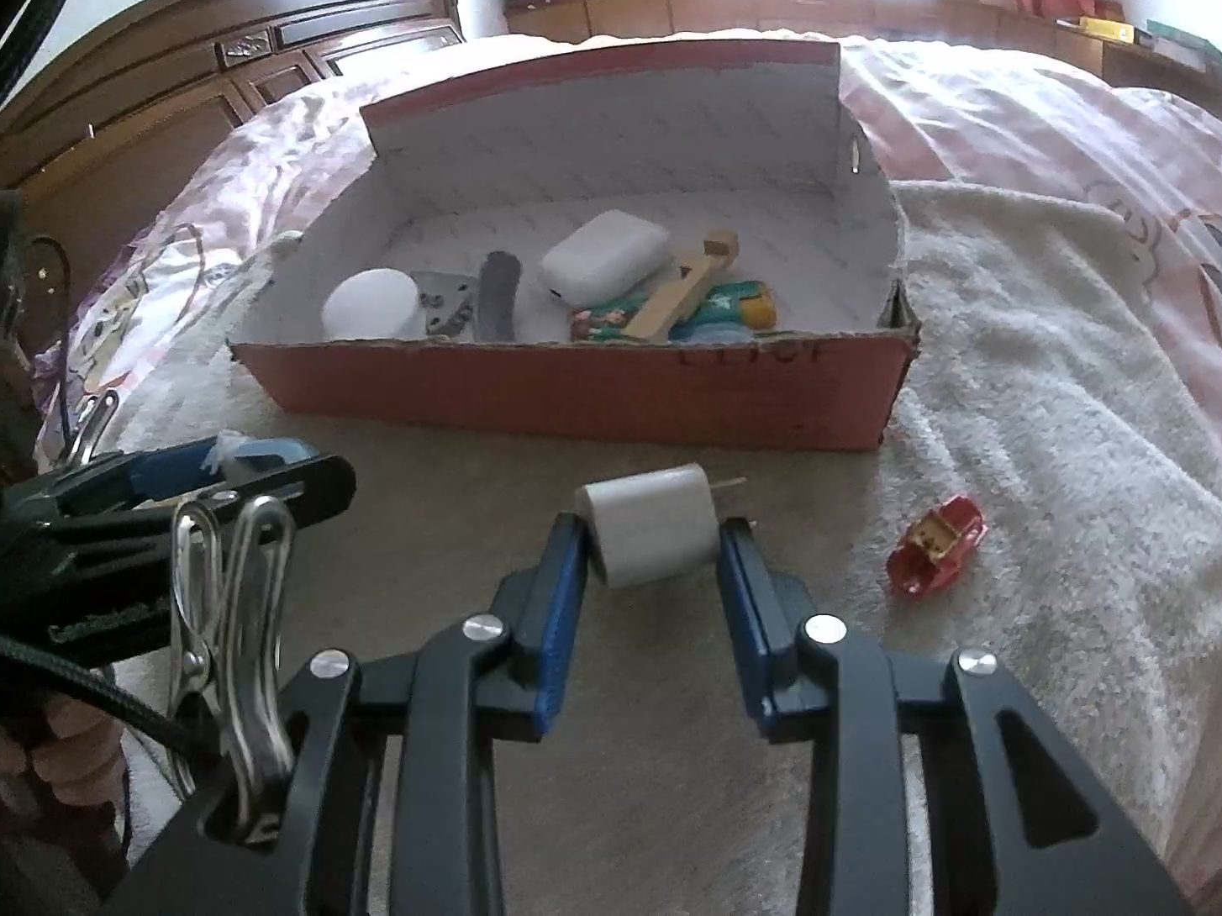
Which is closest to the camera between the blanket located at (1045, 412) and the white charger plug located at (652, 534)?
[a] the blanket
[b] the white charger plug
[b]
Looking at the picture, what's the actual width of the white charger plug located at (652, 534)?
2.8 centimeters
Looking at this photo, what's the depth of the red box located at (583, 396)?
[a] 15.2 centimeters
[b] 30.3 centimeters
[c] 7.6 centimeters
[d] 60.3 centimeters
[a]
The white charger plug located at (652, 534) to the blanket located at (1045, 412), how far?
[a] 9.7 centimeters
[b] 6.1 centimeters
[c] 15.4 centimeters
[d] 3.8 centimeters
[c]
